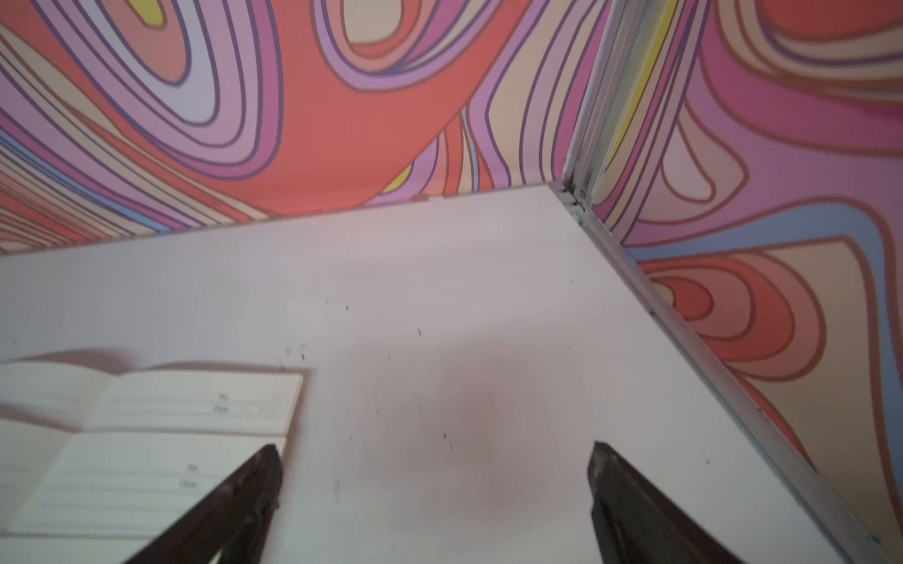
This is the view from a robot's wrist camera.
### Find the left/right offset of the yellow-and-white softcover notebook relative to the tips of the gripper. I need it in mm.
left: 213 millimeters

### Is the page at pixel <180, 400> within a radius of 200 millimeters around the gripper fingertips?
no

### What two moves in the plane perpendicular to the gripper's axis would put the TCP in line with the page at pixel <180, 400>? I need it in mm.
left: 190 millimeters / down: 89 millimeters

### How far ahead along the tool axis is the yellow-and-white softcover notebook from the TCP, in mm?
76 millimeters

